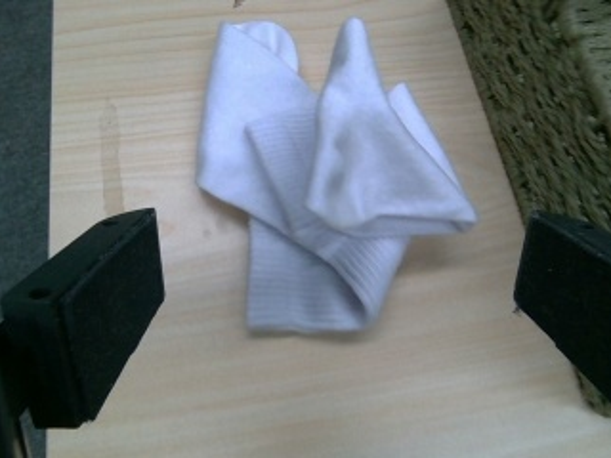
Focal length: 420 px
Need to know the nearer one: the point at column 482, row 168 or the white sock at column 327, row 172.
white sock at column 327, row 172
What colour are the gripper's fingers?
Black
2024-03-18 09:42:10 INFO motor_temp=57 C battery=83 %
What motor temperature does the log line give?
The log line gives a motor temperature of 57 C.
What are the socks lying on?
The socks are lying on a light wooden surface.
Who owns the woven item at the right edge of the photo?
I can't tell from the photo who owns the woven item.
